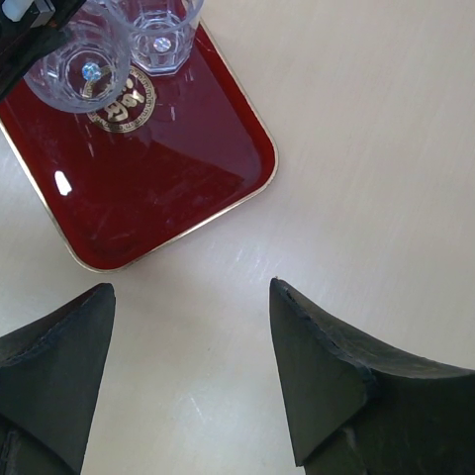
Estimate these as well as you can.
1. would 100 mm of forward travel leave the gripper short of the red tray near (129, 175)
Yes.
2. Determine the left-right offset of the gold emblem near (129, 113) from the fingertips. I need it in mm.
52 mm left.
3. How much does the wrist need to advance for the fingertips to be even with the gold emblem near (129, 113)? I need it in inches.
7.4 in.
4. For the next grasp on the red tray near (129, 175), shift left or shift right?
Left.
